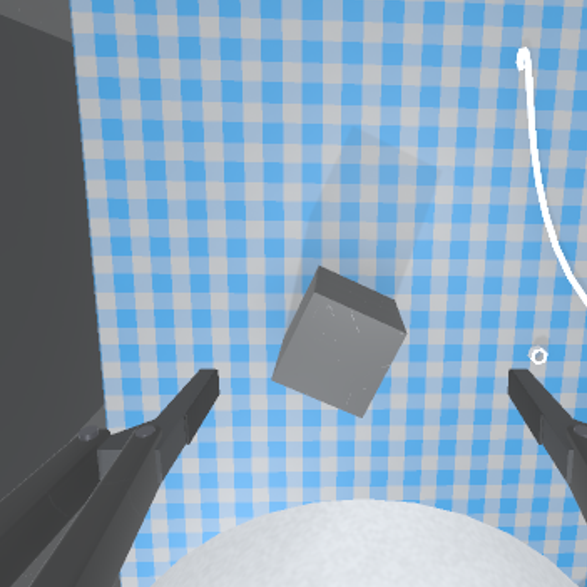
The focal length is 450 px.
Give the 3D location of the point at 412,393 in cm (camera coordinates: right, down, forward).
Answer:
(7.8, 6.4, 29.6)

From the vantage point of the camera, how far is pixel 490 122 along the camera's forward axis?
23.7 cm

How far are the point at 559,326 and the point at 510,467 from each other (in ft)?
0.340

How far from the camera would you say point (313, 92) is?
0.243 meters

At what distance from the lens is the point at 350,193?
0.850 ft

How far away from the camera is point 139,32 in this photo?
9.59 inches

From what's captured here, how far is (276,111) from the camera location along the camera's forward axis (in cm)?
24.9

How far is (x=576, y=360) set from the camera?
0.911 feet

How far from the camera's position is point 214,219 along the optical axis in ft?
0.894

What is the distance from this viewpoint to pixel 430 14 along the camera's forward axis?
22.3 centimetres

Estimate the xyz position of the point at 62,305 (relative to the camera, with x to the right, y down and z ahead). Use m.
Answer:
(-0.314, 0.010, 0.687)
